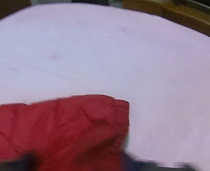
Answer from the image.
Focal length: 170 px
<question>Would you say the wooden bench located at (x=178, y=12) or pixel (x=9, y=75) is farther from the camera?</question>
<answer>the wooden bench located at (x=178, y=12)</answer>
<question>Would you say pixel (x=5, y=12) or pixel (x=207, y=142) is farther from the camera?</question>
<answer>pixel (x=5, y=12)</answer>
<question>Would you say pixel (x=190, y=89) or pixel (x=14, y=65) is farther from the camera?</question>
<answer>pixel (x=14, y=65)</answer>
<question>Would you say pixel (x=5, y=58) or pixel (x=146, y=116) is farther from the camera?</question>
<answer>pixel (x=5, y=58)</answer>
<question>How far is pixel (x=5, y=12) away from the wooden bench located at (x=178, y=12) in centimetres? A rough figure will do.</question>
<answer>approximately 262 centimeters</answer>
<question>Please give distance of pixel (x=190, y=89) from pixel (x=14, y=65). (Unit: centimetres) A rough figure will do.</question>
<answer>approximately 29 centimeters</answer>
